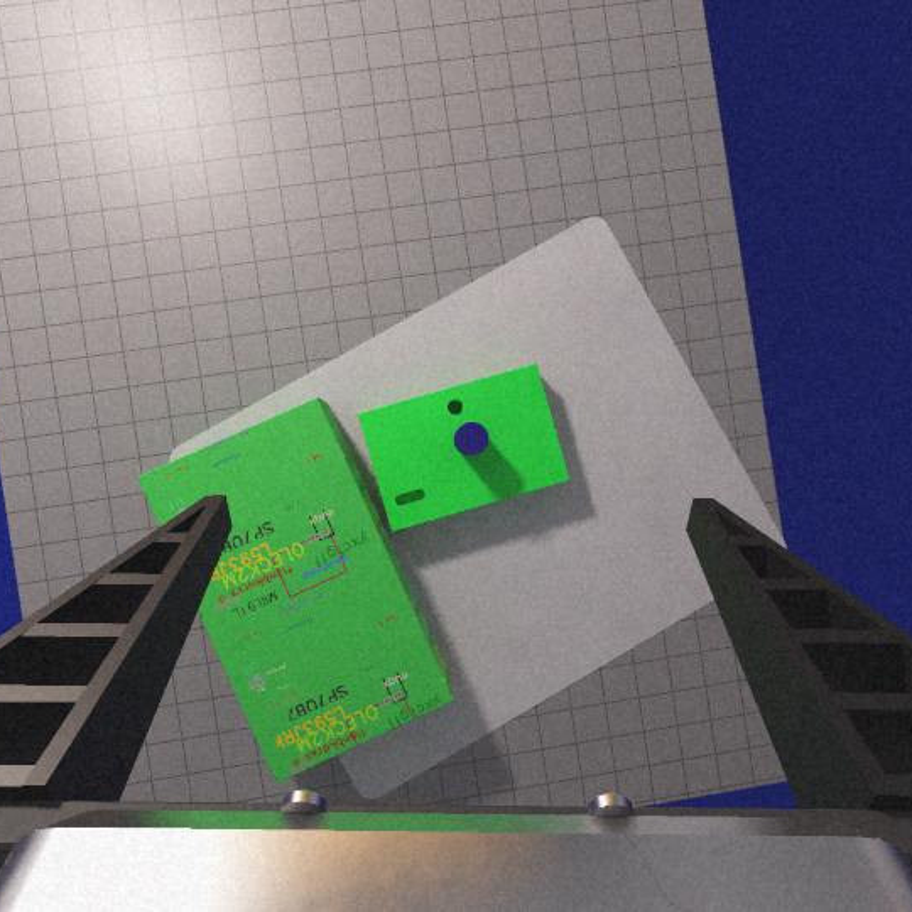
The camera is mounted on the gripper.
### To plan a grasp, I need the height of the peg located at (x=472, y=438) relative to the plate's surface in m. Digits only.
0.029

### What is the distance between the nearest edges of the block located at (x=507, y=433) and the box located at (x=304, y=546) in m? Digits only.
0.006

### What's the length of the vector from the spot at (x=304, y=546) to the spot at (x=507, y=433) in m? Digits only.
0.176

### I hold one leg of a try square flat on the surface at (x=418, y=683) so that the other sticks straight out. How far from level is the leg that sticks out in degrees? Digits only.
90

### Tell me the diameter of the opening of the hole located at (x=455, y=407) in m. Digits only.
0.012

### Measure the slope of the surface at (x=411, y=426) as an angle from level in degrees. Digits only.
0

